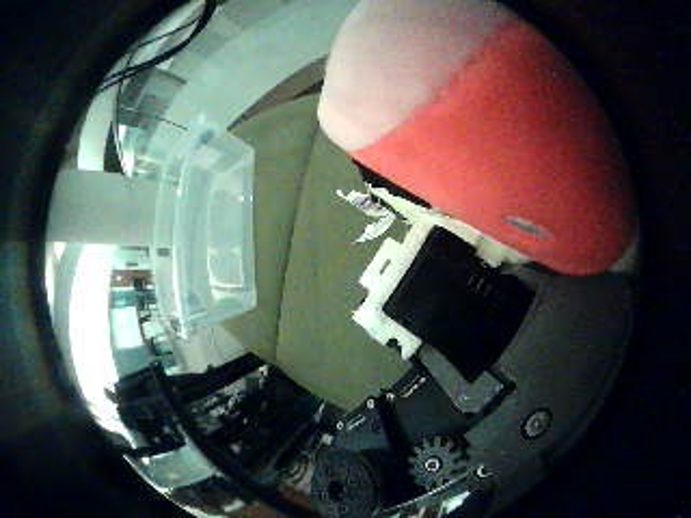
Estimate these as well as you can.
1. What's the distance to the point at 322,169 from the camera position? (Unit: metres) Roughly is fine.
That's 0.29m.
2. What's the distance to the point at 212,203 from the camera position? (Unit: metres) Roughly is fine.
That's 0.24m.
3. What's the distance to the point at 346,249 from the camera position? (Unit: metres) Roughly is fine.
That's 0.27m.
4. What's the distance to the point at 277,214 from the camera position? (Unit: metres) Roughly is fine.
That's 0.33m.
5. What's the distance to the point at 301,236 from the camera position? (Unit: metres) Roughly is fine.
That's 0.31m.
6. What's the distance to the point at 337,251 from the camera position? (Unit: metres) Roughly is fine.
That's 0.28m.
